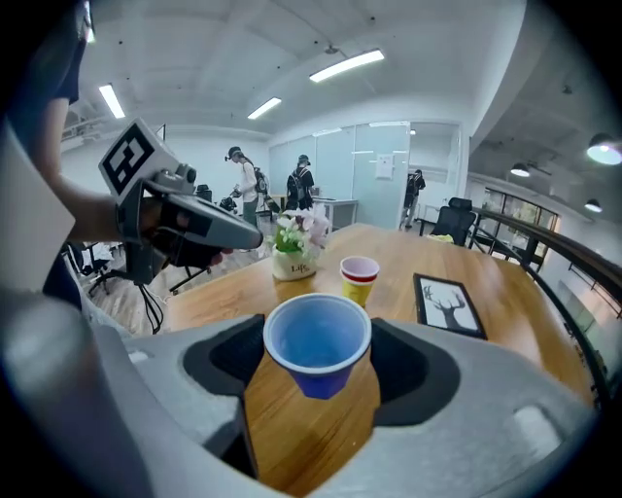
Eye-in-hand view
Question: More than 4.7 inches between the camera and pixel (236, 341)? Reply YES or NO.
Answer: NO

Question: Is pixel (266, 137) or is the blue cup at (319, 339) the farther one from the camera?
Answer: Pixel (266, 137)

Question: Depth of pixel (375, 231) from the viewer?
Answer: 31.0 inches

